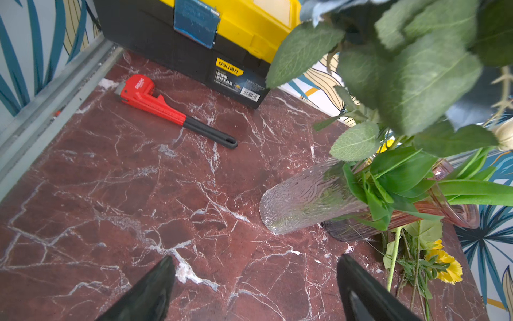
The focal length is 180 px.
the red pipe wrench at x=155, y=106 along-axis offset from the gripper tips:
268 millimeters
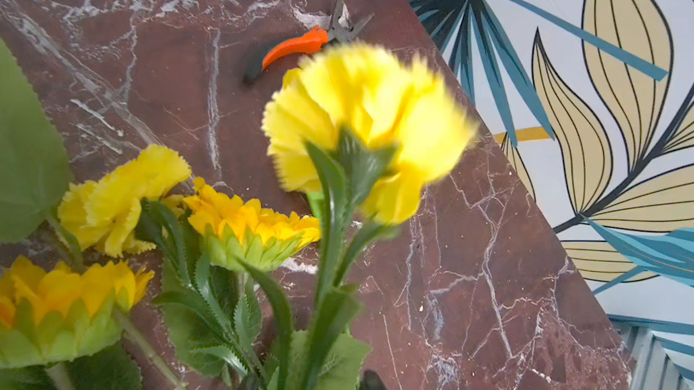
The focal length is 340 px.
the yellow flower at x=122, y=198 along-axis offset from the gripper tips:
90 millimeters
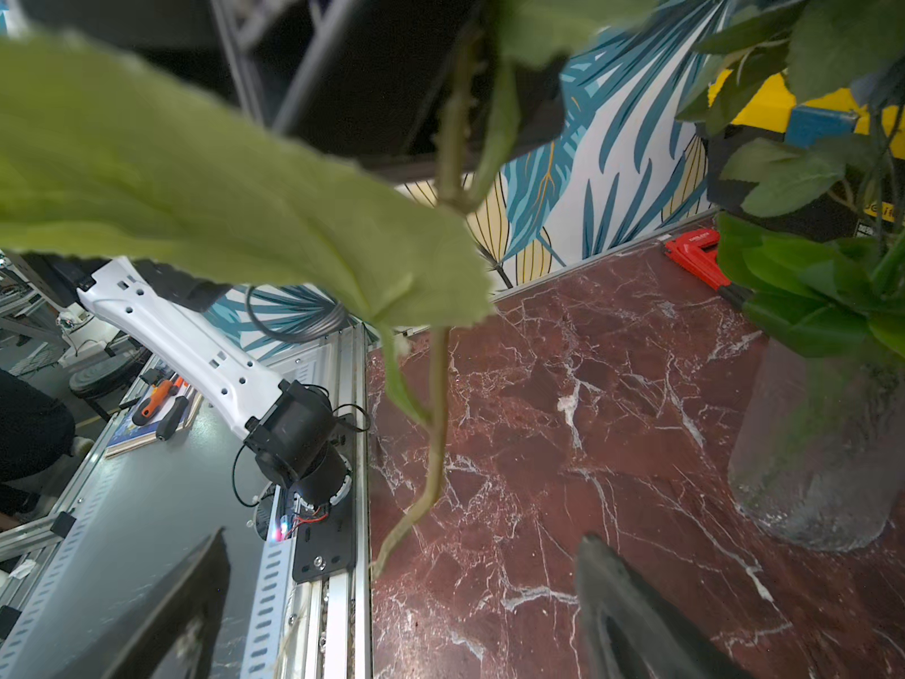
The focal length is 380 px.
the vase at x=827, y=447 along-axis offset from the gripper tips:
116 millimeters
